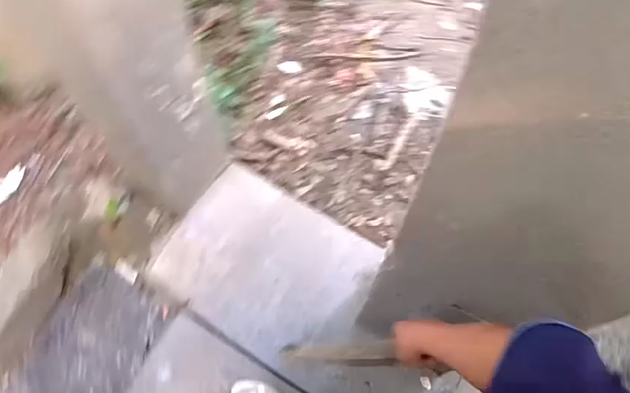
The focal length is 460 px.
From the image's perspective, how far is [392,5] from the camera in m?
2.312

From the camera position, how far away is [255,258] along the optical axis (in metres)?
1.478

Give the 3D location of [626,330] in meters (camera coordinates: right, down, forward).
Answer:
(1.240, 0.514, 1.457)

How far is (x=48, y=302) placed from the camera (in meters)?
1.380

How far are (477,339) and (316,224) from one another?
0.979 metres

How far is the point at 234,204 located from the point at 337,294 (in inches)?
18.13

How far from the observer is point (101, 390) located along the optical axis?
1.301 meters

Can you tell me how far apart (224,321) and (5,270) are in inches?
28.81

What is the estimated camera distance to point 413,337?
617 millimetres

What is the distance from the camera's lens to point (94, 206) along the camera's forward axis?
157.0cm

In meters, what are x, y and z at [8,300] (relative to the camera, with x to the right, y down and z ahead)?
(-0.976, 0.329, 1.210)

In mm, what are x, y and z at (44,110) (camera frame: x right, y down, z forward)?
(-1132, -373, 1677)

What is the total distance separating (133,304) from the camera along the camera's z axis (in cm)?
143.1

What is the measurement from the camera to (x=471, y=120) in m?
0.382

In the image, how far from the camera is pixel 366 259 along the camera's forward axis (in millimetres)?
1523
